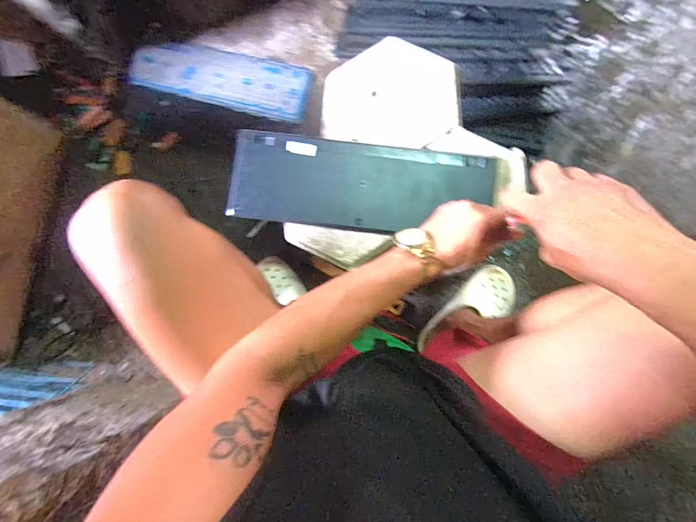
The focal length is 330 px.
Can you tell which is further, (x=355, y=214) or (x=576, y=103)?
(x=576, y=103)

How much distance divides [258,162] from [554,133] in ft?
2.264

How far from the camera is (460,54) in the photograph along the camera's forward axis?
74.4cm

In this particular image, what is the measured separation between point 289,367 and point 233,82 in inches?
29.98

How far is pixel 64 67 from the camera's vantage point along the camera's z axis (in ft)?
2.435

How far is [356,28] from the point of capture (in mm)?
744

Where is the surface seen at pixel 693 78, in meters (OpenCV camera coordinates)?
(0.820, -0.434, 0.776)

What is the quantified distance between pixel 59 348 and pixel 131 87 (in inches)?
24.51

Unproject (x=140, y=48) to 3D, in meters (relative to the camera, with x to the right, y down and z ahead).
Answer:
(-0.492, -0.503, 0.773)

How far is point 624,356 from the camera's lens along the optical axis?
334 millimetres

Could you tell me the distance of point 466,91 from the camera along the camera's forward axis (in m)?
0.730

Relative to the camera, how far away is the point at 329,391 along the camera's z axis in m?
0.410

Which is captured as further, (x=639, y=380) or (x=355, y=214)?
(x=355, y=214)

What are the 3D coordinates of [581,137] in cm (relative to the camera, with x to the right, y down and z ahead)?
(54.6, -28.8, 76.3)

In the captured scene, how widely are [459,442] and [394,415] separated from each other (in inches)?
2.99

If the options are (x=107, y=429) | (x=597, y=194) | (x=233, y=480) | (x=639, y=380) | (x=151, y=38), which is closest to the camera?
(x=233, y=480)

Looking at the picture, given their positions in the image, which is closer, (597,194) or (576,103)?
(597,194)

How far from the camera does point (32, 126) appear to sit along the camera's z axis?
69.5 centimetres

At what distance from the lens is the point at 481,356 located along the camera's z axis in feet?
1.515

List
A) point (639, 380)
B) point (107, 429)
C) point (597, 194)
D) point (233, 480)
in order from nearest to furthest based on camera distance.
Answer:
point (233, 480)
point (597, 194)
point (639, 380)
point (107, 429)

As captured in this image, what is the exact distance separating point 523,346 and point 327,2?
2.849 ft

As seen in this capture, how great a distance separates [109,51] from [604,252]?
1.007 meters

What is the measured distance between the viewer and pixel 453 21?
2.356 ft
